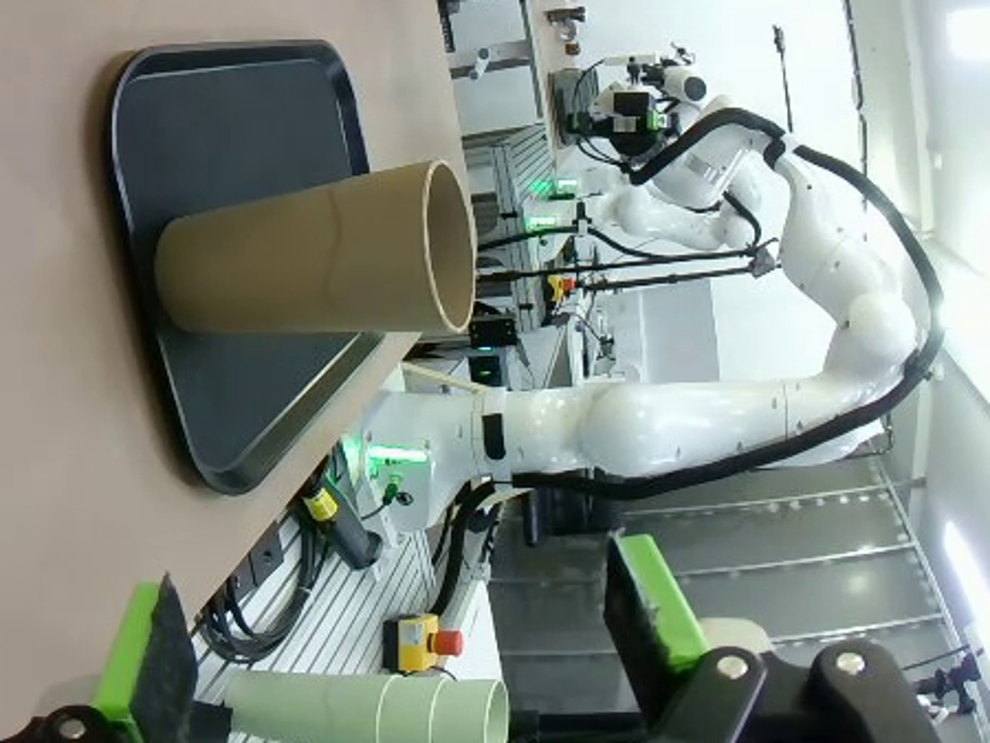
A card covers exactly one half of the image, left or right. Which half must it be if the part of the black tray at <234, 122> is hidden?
Left.
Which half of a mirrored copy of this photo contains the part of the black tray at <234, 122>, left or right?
Right.
